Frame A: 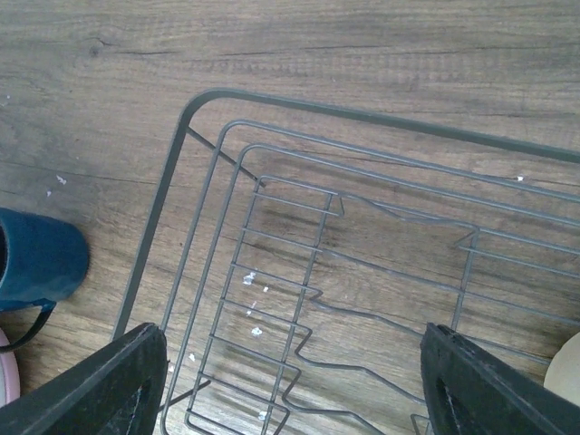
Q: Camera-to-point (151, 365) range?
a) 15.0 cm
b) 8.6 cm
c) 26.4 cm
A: b)
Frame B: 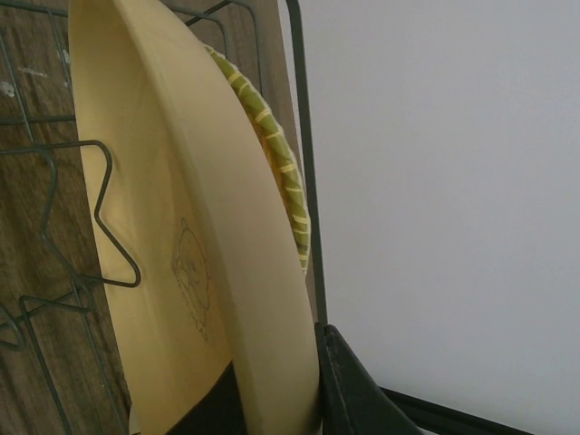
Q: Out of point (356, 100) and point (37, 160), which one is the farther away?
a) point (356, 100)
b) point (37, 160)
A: a)
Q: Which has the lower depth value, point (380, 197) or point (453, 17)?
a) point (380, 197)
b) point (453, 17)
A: b)
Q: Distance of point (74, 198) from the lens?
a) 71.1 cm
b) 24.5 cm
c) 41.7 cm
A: b)
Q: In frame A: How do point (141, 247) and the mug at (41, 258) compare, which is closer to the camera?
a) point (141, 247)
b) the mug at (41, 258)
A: a)
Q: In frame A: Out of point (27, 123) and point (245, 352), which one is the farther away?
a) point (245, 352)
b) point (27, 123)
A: b)
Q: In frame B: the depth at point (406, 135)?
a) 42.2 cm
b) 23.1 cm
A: a)
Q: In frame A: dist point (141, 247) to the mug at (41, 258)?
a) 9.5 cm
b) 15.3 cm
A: b)
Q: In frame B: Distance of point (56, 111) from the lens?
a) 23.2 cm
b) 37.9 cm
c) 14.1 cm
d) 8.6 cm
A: a)
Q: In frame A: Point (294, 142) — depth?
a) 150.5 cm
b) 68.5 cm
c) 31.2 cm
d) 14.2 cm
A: c)
